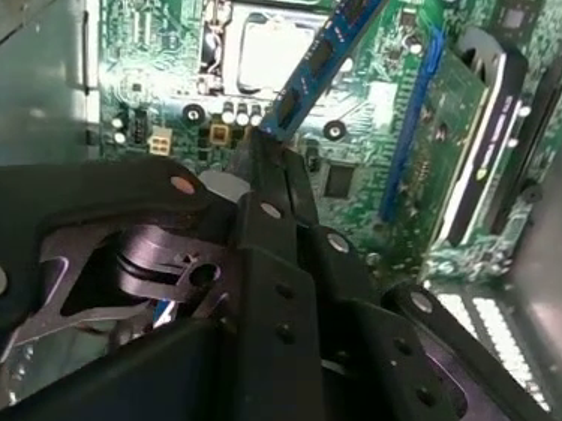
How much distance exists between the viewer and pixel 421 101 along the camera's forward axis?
0.297 m

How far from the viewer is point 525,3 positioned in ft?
0.937

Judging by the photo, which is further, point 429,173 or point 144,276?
point 429,173

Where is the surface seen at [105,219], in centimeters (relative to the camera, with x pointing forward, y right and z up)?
(9.5, -2.9, -0.1)

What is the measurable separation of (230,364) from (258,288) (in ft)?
0.055

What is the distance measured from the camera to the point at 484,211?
34.0 cm

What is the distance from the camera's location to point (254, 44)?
0.935 ft

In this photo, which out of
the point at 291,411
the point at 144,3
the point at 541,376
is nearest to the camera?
the point at 291,411

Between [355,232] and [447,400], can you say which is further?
[355,232]

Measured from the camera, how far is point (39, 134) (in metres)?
0.235

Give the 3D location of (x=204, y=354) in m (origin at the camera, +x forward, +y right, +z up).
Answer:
(0.083, -0.011, -0.020)

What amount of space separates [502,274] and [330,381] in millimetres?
308

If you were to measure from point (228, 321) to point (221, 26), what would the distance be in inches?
8.79

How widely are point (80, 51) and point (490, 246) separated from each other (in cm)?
25.5

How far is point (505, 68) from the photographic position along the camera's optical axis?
23.3 cm

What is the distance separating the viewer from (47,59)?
233 millimetres

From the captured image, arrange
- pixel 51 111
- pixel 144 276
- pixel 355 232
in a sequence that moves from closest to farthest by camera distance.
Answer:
pixel 144 276 < pixel 51 111 < pixel 355 232

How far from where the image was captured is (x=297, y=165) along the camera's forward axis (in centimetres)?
15.8

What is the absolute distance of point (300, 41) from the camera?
11.25 inches

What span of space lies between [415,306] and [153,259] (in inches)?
2.06

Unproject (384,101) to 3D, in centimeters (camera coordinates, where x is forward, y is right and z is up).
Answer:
(31.0, 5.2, 5.6)

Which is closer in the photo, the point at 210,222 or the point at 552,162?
the point at 210,222

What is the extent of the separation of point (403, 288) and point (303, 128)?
0.659 ft
